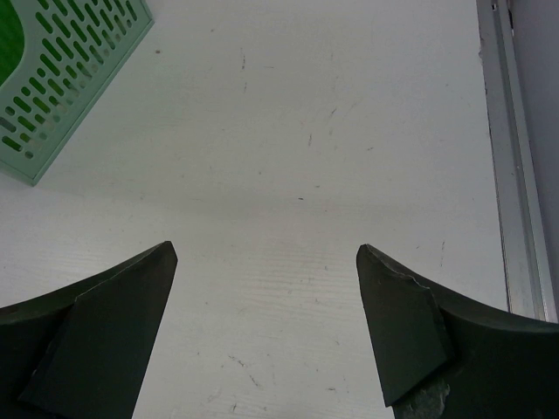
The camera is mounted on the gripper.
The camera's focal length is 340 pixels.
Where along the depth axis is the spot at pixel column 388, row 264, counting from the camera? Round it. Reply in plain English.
The depth is 12 cm.
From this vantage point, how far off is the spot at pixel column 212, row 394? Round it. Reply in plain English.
The depth is 29 cm.
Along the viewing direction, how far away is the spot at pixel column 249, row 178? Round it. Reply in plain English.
Roughly 36 cm from the viewpoint.
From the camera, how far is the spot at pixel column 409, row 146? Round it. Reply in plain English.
It's 36 cm away.
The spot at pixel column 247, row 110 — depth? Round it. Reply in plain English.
It's about 39 cm away.
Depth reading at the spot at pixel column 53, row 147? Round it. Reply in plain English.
I'd estimate 38 cm.
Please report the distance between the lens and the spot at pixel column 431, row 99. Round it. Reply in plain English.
I'd estimate 38 cm.
